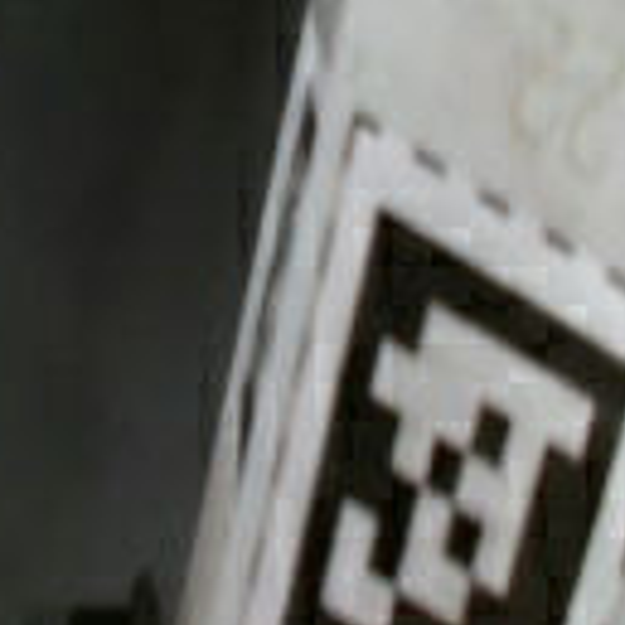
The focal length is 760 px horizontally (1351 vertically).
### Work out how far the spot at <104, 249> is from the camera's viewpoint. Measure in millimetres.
Looks like 123 millimetres.

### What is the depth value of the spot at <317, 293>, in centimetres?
Its depth is about 6.1 centimetres.

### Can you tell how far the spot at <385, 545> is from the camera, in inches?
2.5 inches, roughly.

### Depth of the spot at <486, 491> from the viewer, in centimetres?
It's roughly 6.4 centimetres from the lens.

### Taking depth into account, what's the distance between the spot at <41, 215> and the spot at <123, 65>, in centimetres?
Roughly 1.9 centimetres.

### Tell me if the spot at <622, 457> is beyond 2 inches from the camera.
yes

